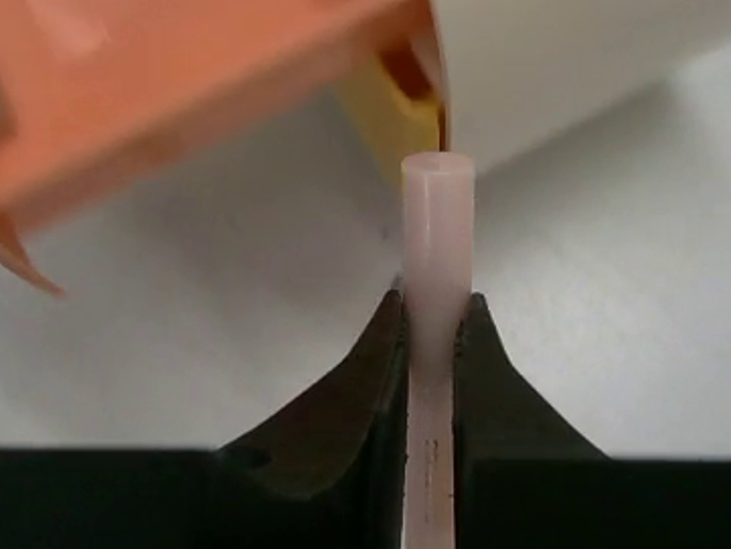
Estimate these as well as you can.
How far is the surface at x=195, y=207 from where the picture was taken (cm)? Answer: 38.0 cm
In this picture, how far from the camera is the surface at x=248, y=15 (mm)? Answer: 201 mm
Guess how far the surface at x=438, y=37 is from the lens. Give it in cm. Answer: 17.7 cm
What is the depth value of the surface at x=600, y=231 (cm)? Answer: 36.9 cm
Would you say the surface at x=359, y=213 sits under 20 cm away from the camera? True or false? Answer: false
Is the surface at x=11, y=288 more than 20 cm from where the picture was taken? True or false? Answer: true
